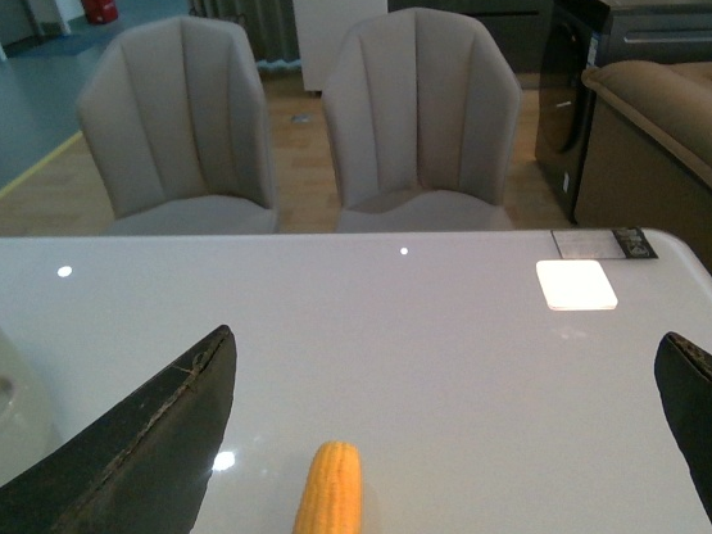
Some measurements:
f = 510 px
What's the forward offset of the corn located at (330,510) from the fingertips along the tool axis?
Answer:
13.6 centimetres.
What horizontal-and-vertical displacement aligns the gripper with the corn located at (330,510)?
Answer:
6.0 centimetres left and 27.9 centimetres down.
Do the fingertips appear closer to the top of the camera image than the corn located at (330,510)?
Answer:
Yes.
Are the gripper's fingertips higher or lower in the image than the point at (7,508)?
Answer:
Higher.
